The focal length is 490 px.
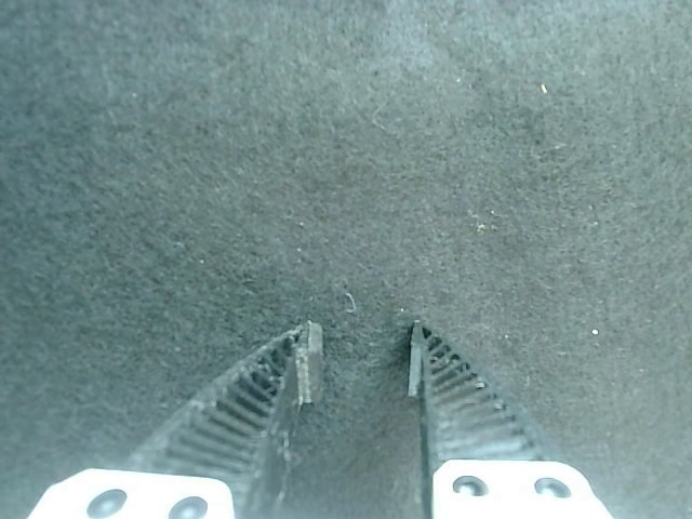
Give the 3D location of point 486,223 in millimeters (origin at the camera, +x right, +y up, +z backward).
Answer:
(40, 8, -137)

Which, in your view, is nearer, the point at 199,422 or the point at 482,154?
the point at 199,422

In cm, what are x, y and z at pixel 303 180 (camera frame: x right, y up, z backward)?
(-1.0, 2.0, -13.2)

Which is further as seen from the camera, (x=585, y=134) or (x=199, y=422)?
(x=585, y=134)

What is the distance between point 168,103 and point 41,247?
0.05 m

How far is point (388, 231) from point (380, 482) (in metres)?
0.07

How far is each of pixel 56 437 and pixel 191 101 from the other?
0.10 meters

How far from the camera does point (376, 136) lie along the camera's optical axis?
0.13 meters

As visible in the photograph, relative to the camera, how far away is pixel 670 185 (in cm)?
14.0

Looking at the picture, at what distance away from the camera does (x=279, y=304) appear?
13.4 centimetres

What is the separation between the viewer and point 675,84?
0.14 meters

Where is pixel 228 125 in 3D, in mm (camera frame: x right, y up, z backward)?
(-30, 33, -130)

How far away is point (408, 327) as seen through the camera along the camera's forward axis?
0.449ft

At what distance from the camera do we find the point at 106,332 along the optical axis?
0.430 ft

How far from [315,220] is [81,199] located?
0.200 ft

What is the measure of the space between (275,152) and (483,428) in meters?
0.08

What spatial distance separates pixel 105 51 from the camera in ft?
0.41

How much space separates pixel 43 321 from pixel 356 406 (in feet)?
0.28

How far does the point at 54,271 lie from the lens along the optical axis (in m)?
0.13

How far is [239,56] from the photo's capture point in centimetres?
12.9
